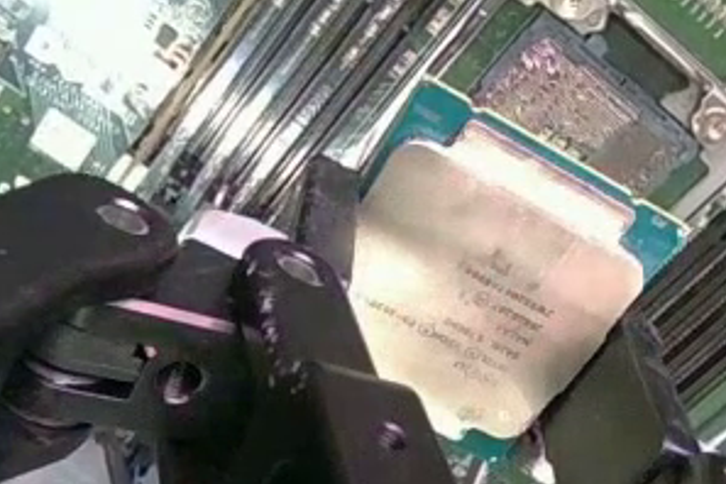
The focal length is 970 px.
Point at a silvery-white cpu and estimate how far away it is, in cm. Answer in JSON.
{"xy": [495, 292], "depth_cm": 14.3}
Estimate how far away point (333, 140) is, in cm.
23.7
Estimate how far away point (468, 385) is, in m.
0.153
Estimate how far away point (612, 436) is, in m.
0.137
